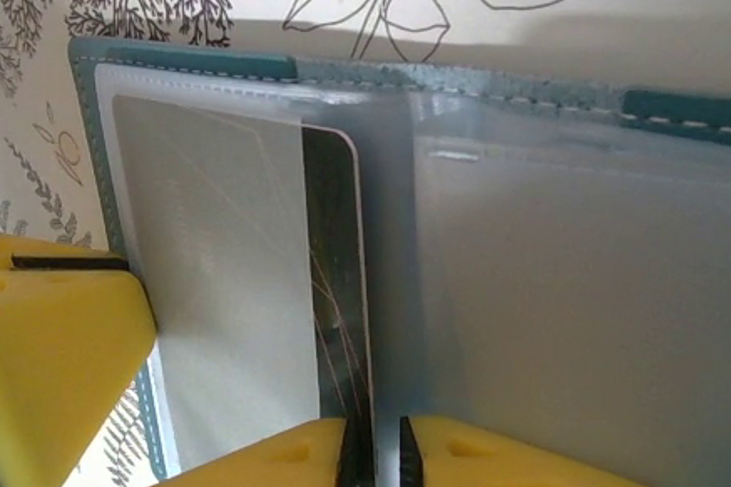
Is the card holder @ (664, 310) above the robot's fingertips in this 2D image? yes
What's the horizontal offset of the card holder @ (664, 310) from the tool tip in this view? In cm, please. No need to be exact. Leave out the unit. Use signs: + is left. -3
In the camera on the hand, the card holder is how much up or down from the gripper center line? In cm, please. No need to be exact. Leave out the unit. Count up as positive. +3
